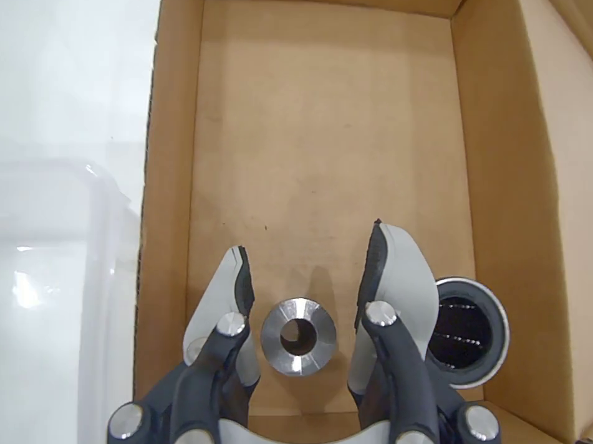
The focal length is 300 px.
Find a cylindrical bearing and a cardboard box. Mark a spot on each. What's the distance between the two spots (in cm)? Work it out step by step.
Cylindrical bearing: pixel (299, 334), depth ≈ 16.1 cm
Cardboard box: pixel (426, 83), depth ≈ 23.1 cm
Gap in the image plane ≈ 20.3 cm
Depth gap = 23.1 - 16.1 = 7.0 cm
Straight-line distance = √(gap in the image plane² + depth gap²) = √(20.3² + 7.0²) = 21.5 cm
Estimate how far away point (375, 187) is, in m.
0.215
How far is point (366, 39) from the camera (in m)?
0.229
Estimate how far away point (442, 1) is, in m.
0.226
